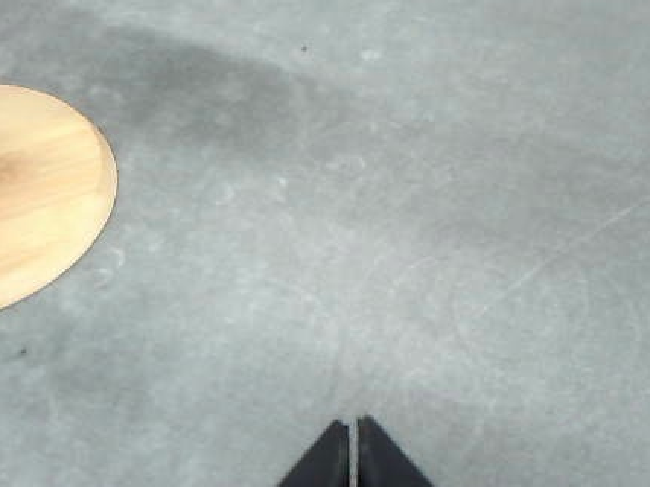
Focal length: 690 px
Q: Could you estimate how far the spot at pixel (191, 163) is from the camera, in m? Leave out the unit.
A: 0.366
Q: So is the spot at pixel (413, 420) further from the camera than 0.6 m, would you say? (yes/no)
A: No.
Q: So how far away from us is the spot at pixel (61, 186) in this picture, in m? Leave out the unit.
A: 0.339
Q: whether the spot at pixel (554, 46) is farther from the viewer than the spot at pixel (583, 224)
(yes/no)
A: Yes.
Q: How far is the spot at pixel (471, 119) from where the picture was taken, in m? Leave out the unit.
A: 0.390
Q: How far is the spot at pixel (236, 280) to the spot at pixel (61, 186), in m? Leave out the unit.
A: 0.098
Q: What's the distance to the spot at pixel (236, 280) from the camera position, in m? Leave out the unit.
A: 0.318
Q: Give an estimate of the distance between the spot at pixel (413, 420) and the spot at pixel (471, 119). Use m. Leave out the unit.
A: 0.189
